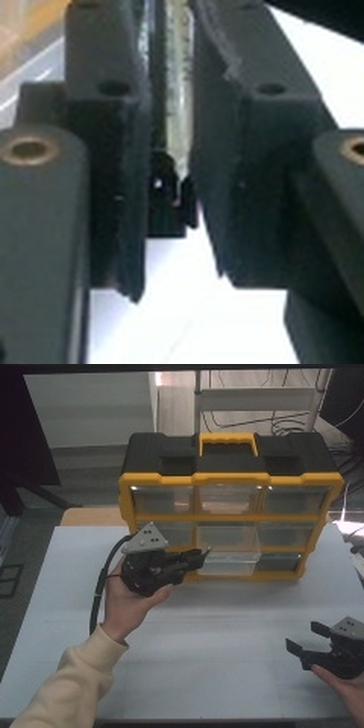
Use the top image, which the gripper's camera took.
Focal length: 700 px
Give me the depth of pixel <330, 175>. 7.7 cm.
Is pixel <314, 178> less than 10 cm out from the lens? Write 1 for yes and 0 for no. 1
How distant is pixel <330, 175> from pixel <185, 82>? 3.2 cm.
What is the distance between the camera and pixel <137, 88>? 8.7 cm.
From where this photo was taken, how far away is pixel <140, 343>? 34.2 cm.
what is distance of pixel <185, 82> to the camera 10.2 cm.
